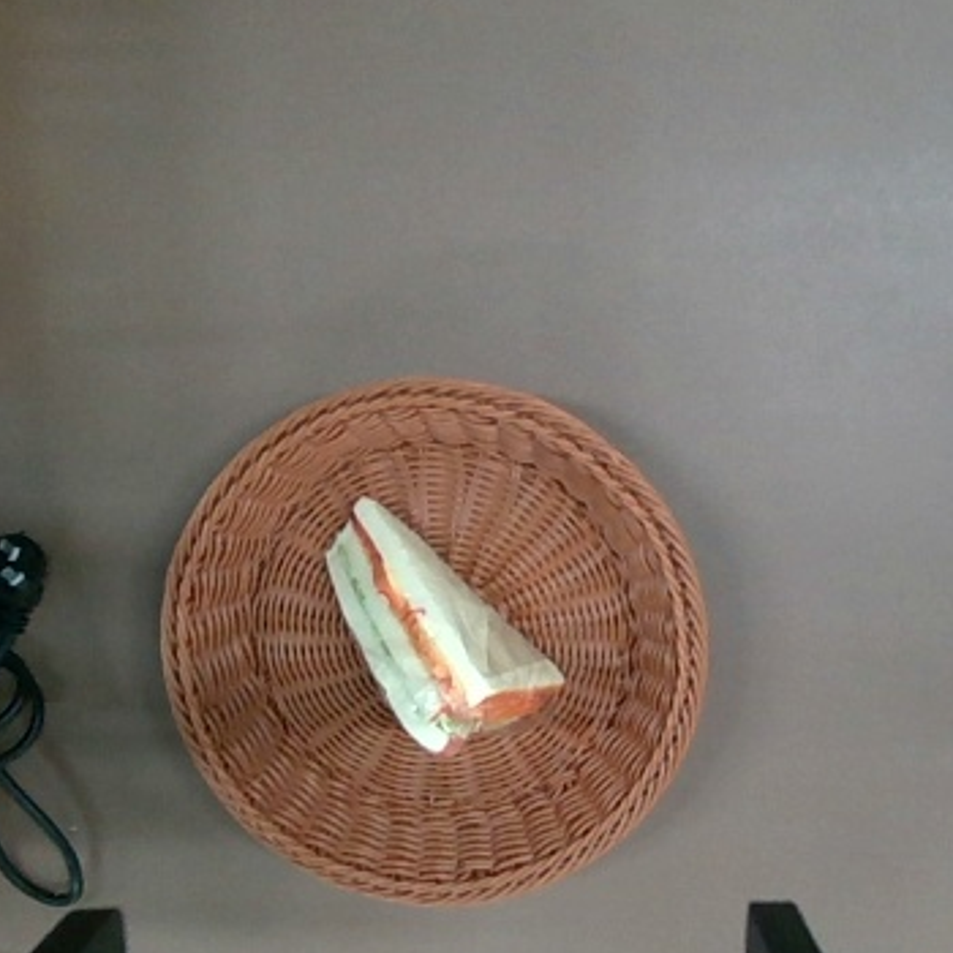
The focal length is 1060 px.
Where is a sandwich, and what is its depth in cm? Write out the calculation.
Pixel: (453, 665)
Edges: (379, 679), (467, 586)
Apparent size = sqrt((467 - 379)^2 + (679 - 586)^2) = 128 px
Actual size ≈ 6.7 cm
Depth = focal length * actual size / apparent size = 1060 * 6.7 / 128 = 55.5 cm
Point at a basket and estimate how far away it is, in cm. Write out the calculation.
Pixel: (532, 507)
Edges: (164, 641), (706, 641)
Apparent size = 706 - 164 = 542 px
Actual size ≈ 29.1 cm
Depth = focal length * actual size / apparent size = 1060 * 29.1 / 542 = 56.9 cm
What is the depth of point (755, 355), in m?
0.59
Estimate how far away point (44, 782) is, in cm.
63.7
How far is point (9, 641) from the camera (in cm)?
59.9
